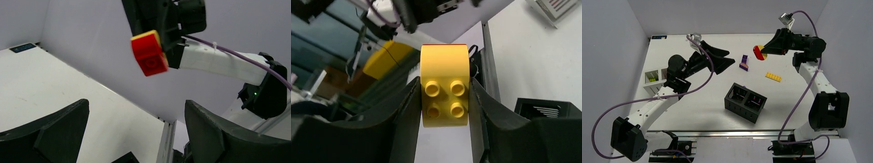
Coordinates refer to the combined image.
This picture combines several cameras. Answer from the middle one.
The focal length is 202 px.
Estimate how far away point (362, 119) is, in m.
0.070
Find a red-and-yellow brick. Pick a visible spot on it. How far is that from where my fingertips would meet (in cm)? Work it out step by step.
Where the fingertips would meet: pixel (446, 80), depth ≈ 14.9 cm
Red-and-yellow brick: pixel (443, 68), depth ≈ 12.9 cm
Forward = object depth - fingertip depth = 12.9 - 14.9 = -2.0 cm
Right of the fingertips ≈ -0.1 cm
Down from the fingertips ≈ -1.0 cm
Total distance = sqrt(forward^2 + right^2 + down^2) = sqrt((-2.0)^2 + (-0.1)^2 + (-1.0)^2) = 2.2 cm
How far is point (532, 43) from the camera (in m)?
0.643
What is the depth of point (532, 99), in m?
0.390
